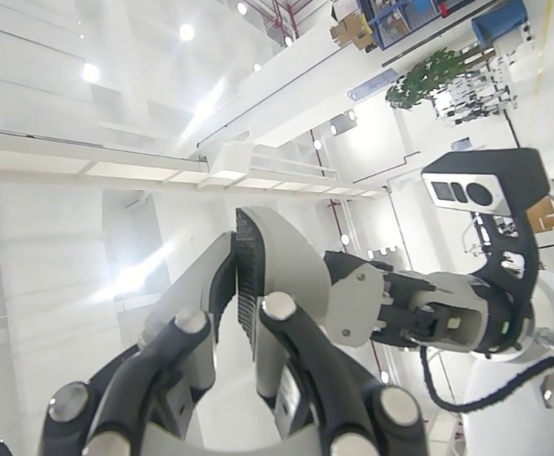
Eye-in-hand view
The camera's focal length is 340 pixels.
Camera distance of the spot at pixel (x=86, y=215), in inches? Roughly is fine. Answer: 176 inches
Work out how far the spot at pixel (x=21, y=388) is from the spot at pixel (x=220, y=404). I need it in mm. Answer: 2425 millimeters
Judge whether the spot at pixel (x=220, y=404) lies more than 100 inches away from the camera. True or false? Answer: true
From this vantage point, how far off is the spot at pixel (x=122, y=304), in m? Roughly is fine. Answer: 4.98 meters
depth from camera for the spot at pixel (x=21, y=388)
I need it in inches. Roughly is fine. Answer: 142 inches
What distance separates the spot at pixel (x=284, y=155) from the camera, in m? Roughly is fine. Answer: 7.39 meters
